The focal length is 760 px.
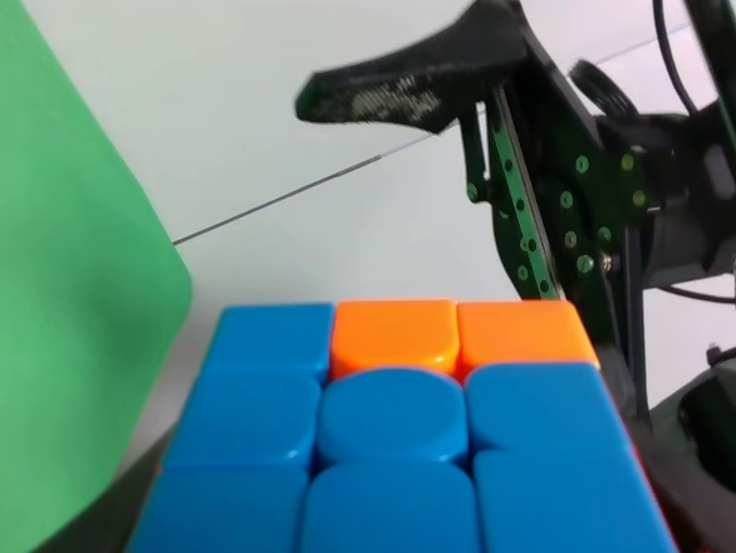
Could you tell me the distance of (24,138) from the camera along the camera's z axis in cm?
50.6

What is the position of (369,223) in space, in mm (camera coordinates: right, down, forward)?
(2, -48, 688)

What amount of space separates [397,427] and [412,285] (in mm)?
638

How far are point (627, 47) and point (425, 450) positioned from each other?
62.5 centimetres

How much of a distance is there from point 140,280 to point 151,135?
0.389 feet

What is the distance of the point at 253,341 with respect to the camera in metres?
0.101

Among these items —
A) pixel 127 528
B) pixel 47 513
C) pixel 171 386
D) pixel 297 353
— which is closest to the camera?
pixel 127 528

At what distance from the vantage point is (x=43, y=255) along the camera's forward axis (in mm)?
489

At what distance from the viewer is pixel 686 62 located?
2.108ft

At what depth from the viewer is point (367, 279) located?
28.11 inches

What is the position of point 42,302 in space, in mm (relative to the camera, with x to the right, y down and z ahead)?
(-203, 16, 477)

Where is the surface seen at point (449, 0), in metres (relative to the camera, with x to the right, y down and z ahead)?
(0.062, -0.211, 0.590)

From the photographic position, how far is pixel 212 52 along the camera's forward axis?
0.585m

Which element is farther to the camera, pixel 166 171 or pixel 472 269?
pixel 472 269

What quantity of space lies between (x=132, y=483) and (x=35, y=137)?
19.48 inches

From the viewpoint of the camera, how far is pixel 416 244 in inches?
27.60

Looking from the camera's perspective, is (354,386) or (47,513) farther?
(47,513)

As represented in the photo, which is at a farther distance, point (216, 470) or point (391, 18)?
point (391, 18)

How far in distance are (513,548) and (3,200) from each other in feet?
1.536

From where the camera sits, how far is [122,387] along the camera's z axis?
0.533 meters

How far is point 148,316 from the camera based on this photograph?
1.949 ft

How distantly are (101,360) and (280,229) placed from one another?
0.218 meters

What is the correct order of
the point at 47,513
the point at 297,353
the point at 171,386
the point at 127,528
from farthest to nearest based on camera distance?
the point at 171,386 → the point at 47,513 → the point at 297,353 → the point at 127,528
